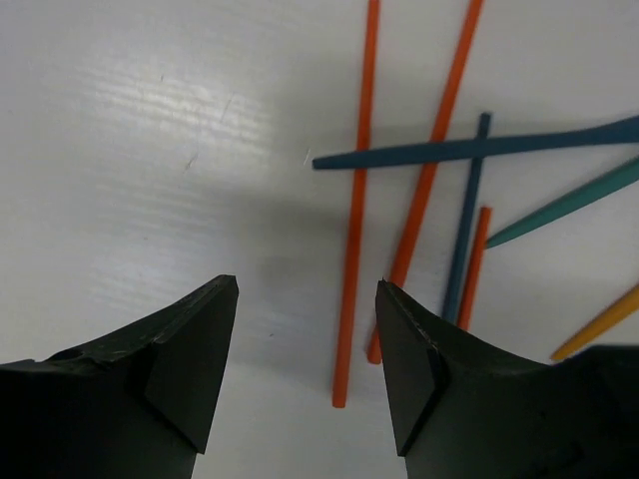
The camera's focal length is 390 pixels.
If the orange chopstick seen at 426,175 and the dark teal chopstick seen at 624,175 were packed into a tray keeping their left-to-right order from the photo, which end would the dark teal chopstick seen at 624,175 go in, right or left?
Answer:
Right.
If this photo were mirrored horizontally, on which side of the gripper would the dark teal chopstick seen at 624,175 appear, left or right?
Answer:
Left.
Which direction, right or left, would the orange chopstick seen at 426,175 travel in this view if relocated to the gripper's other side?
Answer:
Left.
